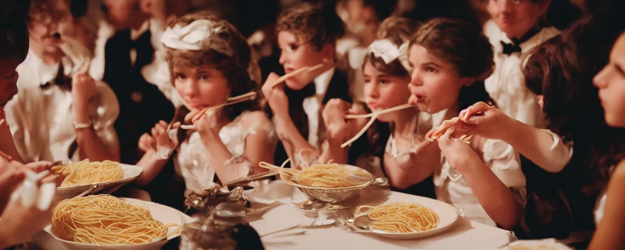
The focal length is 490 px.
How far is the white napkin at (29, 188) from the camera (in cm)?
153.8
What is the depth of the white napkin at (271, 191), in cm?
227.7
